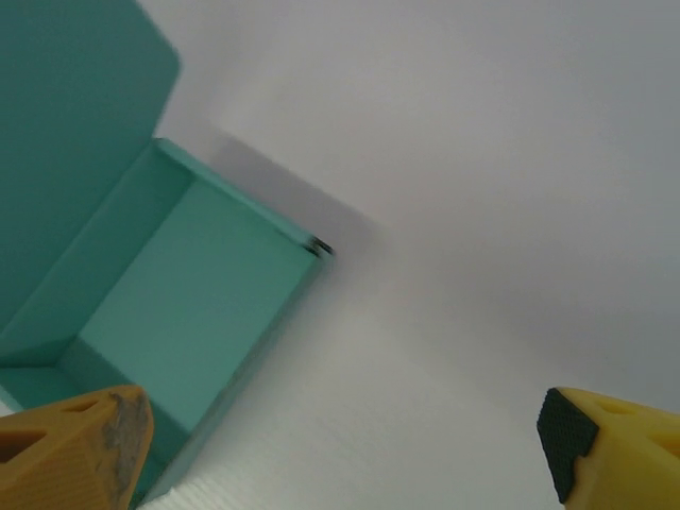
<question>Range to the point at (496, 407)?</question>
<answer>approximately 19.9 cm</answer>
<question>Verify: the point at (391, 103) has smaller depth from the camera than the point at (557, 257).</question>
<answer>no</answer>
<question>The point at (472, 151) — depth?</question>
<answer>approximately 23.3 cm</answer>
<question>Depth to the point at (95, 308), please.</question>
<answer>approximately 24.0 cm</answer>
<question>Which has the larger distance to the camera, the point at (276, 200) or the point at (94, 430)?</question>
<answer>the point at (276, 200)</answer>
<question>If you measured straight from the point at (391, 103) to the point at (496, 407) with a ruler, what would you get?</question>
<answer>approximately 17.7 cm</answer>
<question>What's the distance between the point at (557, 257) and the point at (276, 200)?</question>
<answer>approximately 15.6 cm</answer>
